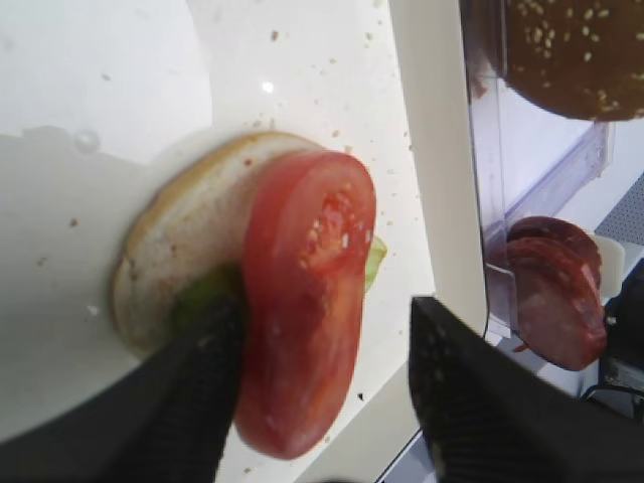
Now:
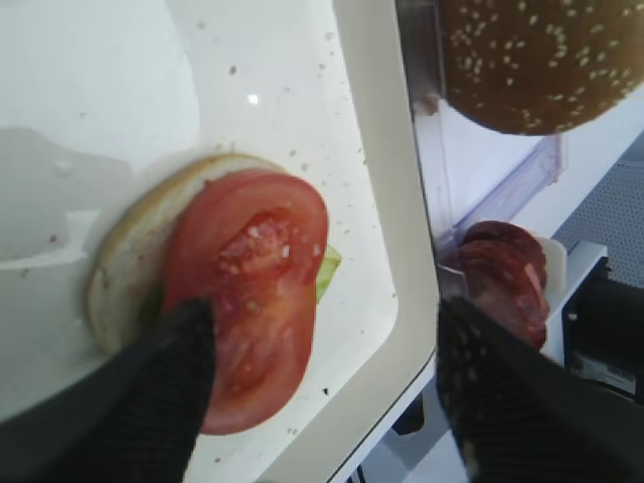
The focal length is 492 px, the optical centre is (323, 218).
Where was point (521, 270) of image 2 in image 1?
[578, 270]
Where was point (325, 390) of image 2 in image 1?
[360, 395]
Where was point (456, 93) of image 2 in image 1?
[519, 72]
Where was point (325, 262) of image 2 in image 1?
[371, 253]
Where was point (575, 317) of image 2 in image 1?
[613, 321]
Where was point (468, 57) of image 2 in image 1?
[538, 28]
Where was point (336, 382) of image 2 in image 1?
[371, 387]
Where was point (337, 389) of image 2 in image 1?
[372, 395]
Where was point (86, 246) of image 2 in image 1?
[112, 232]
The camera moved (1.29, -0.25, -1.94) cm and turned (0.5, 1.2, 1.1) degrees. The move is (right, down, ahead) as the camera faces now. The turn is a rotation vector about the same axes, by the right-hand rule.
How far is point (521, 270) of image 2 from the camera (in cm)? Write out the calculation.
In image 1: (578, 270)
Lens distortion: small
With the camera's turn undone = (578, 270) rotated by (-0.5, -1.2, -1.1) degrees = (566, 269)
Disparity in x = 566 − 521 = 45 px
Pixels from centre = 566 − 323 = 243 px
Depth = (focal length × move right − pixels from centre × move ahead) / disparity = (492 × 1.29 − 243 × (-1.94)) / 45 = (634.68 − (-471.42)) / 45 = 1106.1 / 45 = 24.6 cm
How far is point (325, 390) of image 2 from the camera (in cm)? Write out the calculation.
In image 1: (360, 395)
Lens distortion: small
With the camera's turn undone = (360, 395) rotated by (-0.5, -1.2, -1.1) degrees = (353, 399)
Disparity in x = 353 − 325 = 28 px
Pixels from centre = 353 − 323 = 30 px
Depth = (focal length × move right − pixels from centre × move ahead) / disparity = (492 × 1.29 − 30 × (-1.94)) / 28 = (634.68 − (-58.2)) / 28 = 692.88 / 28 = 24.7 cm
